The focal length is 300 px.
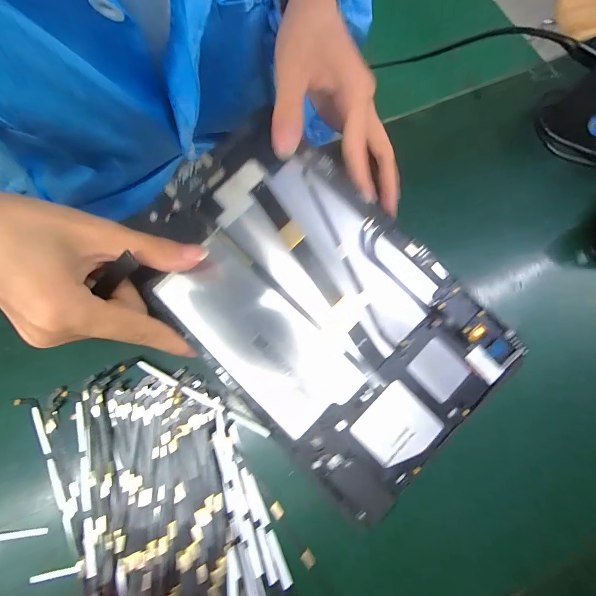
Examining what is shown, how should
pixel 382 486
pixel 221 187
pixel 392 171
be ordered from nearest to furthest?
pixel 382 486
pixel 221 187
pixel 392 171

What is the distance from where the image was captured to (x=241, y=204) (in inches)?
7.93

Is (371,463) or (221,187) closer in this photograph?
(371,463)

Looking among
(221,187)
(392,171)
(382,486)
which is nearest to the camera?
(382,486)

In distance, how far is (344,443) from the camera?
183 millimetres

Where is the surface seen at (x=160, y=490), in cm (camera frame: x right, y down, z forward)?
(-8.8, 12.3, 19.3)

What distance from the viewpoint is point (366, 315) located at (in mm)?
195

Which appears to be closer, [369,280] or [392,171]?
[369,280]

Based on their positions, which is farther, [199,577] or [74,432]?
[74,432]

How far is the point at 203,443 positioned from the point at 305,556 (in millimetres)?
96

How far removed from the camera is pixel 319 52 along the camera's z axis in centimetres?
19.4

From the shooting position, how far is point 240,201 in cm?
20.2

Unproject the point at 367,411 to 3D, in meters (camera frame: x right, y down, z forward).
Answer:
(0.043, 0.070, 0.185)

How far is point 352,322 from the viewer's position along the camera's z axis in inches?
7.72

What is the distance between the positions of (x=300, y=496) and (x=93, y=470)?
0.452 feet

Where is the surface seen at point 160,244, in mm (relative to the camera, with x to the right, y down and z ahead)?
(-78, -30, 171)

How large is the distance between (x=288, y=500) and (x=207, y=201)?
0.208 metres

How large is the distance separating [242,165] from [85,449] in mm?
218

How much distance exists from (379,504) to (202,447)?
11.6 centimetres

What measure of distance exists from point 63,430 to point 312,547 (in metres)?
0.183

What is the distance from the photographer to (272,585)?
18.7cm

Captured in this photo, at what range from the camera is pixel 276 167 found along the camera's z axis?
20.5 centimetres

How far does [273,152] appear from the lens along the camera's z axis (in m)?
0.204
